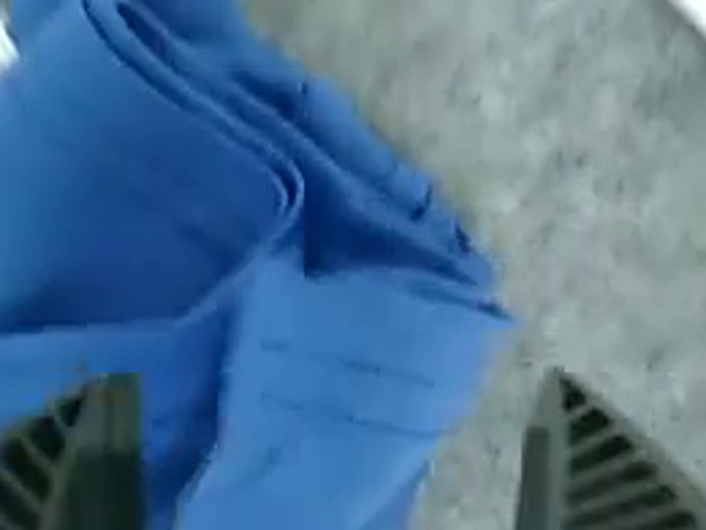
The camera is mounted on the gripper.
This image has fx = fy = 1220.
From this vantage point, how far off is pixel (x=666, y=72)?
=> approximately 23.2 cm
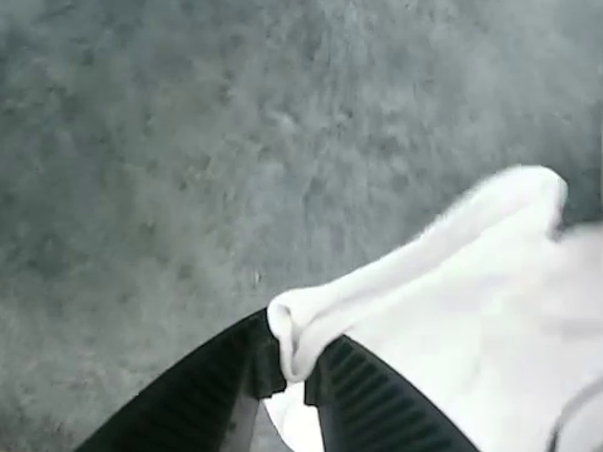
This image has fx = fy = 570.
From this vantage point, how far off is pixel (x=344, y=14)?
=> approximately 18.2 cm
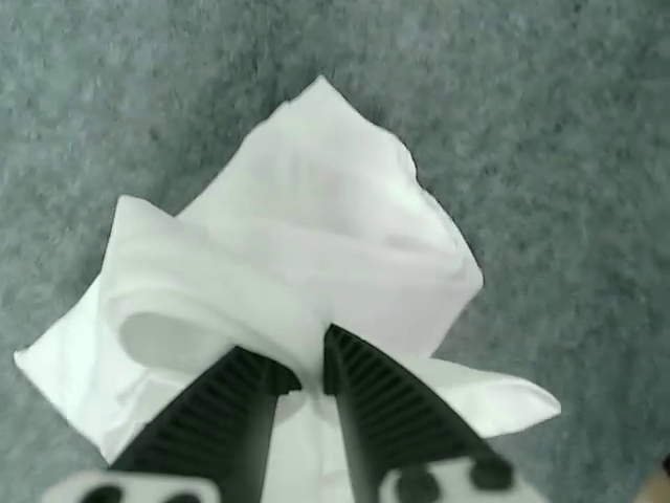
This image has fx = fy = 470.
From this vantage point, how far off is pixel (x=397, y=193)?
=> approximately 20.4 cm
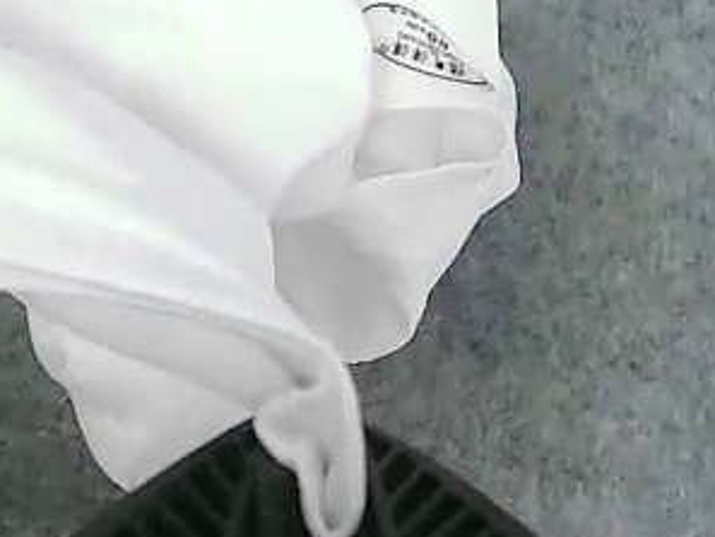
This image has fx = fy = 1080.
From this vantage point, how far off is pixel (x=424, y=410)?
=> approximately 28.9 cm
